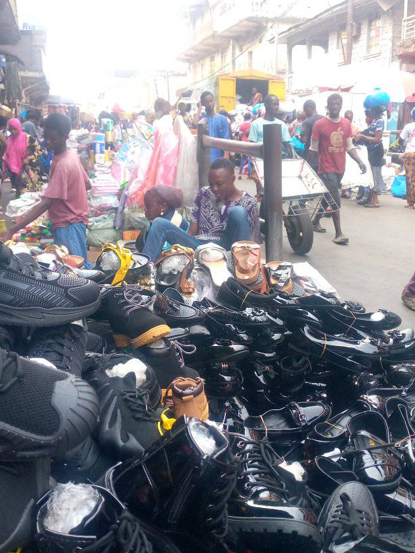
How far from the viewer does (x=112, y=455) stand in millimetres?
1503

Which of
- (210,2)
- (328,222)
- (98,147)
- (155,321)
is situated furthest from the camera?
(210,2)

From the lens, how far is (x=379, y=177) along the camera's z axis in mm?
11185

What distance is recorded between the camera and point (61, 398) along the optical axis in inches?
50.9

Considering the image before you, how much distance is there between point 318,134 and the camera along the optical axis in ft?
24.7

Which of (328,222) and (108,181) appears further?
(328,222)

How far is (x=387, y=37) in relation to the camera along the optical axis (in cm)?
2583

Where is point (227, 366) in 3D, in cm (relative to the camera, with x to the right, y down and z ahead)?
(9, 40, 226)

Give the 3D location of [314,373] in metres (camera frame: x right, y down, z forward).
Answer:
(0.51, 0.46, 2.38)

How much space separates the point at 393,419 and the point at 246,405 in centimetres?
64

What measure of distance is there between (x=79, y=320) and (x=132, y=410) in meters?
0.58

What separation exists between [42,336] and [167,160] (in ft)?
16.4

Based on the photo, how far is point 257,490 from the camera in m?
1.39

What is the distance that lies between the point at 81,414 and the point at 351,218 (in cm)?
867

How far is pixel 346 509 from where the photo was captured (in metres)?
1.46

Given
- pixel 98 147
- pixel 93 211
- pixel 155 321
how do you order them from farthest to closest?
1. pixel 98 147
2. pixel 93 211
3. pixel 155 321

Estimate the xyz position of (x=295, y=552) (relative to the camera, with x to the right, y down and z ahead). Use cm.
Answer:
(22, 68, 123)

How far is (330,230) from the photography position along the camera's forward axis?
835 cm

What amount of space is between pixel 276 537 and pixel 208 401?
100 cm

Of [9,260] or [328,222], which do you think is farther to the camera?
[328,222]

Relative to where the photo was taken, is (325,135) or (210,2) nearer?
(325,135)

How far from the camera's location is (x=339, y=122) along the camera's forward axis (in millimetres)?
7556

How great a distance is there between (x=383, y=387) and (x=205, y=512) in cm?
142
